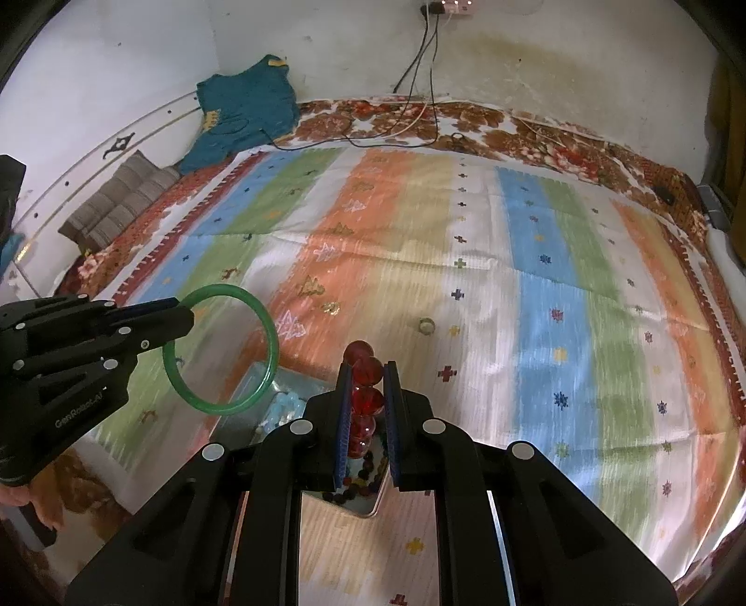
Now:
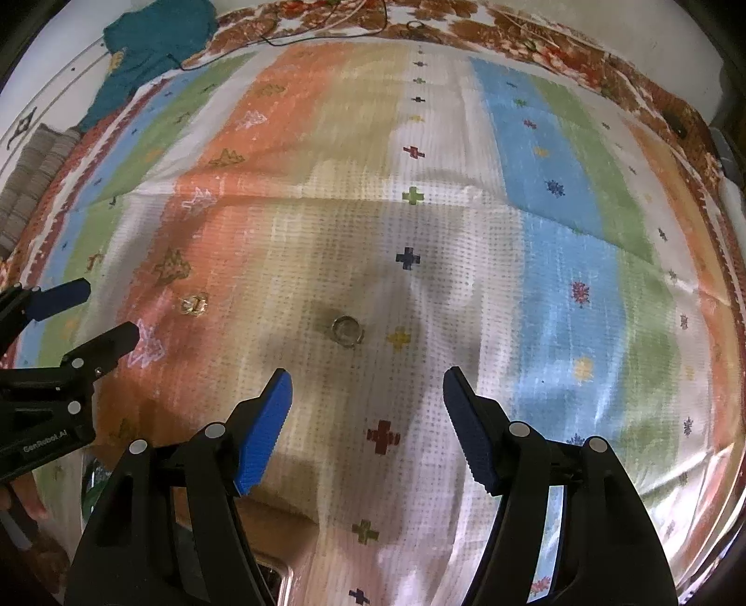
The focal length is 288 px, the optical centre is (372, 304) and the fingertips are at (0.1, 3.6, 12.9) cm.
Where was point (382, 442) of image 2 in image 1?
[446, 376]
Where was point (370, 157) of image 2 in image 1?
[435, 241]
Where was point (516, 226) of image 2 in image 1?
[516, 279]
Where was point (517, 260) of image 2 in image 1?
[516, 296]
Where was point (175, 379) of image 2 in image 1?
[313, 347]
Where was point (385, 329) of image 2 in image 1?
[446, 326]
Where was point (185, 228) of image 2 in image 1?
[318, 266]
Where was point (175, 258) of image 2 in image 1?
[313, 282]
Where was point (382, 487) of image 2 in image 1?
[446, 399]
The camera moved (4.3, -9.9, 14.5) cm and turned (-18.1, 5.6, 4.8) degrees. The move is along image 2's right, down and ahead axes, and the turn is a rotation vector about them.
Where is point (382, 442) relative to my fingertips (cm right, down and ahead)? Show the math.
Same point in image 1: (446, 376)
Lens distortion: small
With the camera's turn undone = (446, 376) rotated by (18.1, -5.6, -4.8) degrees = (417, 278)
Disparity in y = 278 - 442 = -164 px
Pixels from centre = 278 - 304 = -26 px
Depth = (focal length × move down - pixels from centre × move ahead) / disparity = (288 × (-9.9) - (-26) × 14.5) / (-164) = (-2851.2 - (-377)) / (-164) = -2474.2 / (-164) = 15.1 cm
Right of the camera ≈ 0.6 cm
Down from the camera ≈ 7.9 cm
From the fingertips = (right, down, depth) - fingertips = (0.6, 7.9, 15.1) - (0.1, 3.6, 12.9) = (0.5, 4.3, 2.2) cm
Between the fingers? no
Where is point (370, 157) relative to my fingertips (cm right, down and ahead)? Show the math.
Same point in image 1: (435, 241)
Lens distortion: too large to triangulate
Depth ≈ 22.5 cm
Right of the camera ≈ -0.1 cm
Down from the camera ≈ -12.7 cm
From the fingertips = (right, down, depth) - fingertips = (-0.1, -12.7, 22.5) - (0.1, 3.6, 12.9) = (-0.2, -16.3, 9.6) cm
Between the fingers? no
